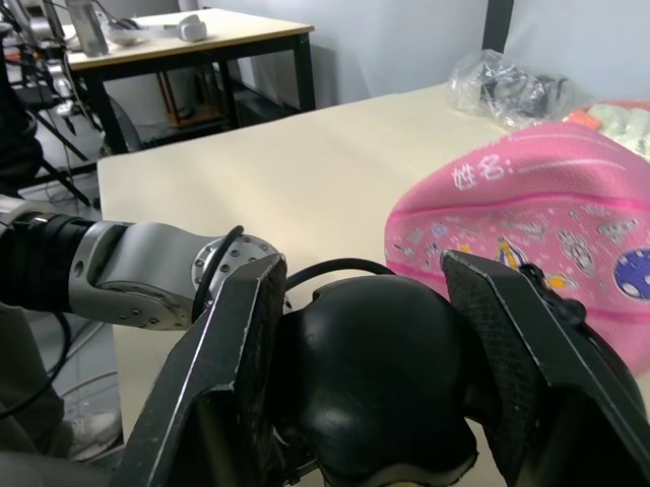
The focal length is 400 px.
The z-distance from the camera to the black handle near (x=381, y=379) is 2.7 inches.
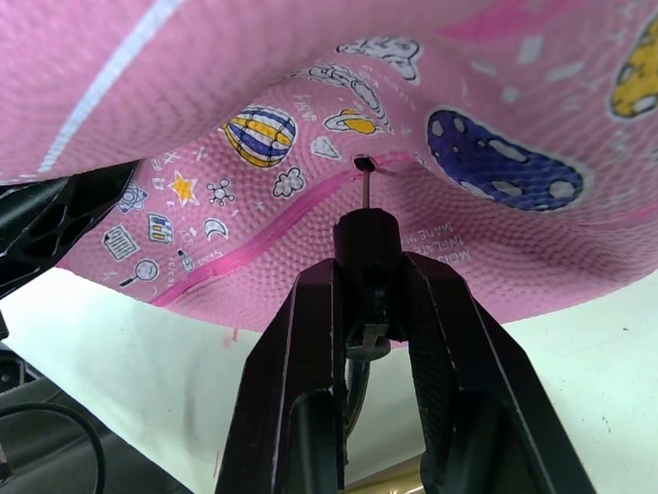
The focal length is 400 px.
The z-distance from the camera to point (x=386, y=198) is 4.7 inches.
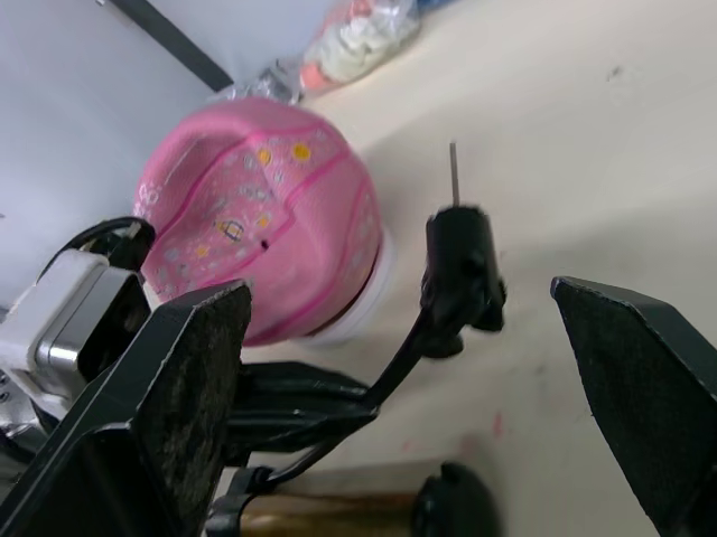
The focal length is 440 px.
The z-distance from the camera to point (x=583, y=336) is 3.6 inches.
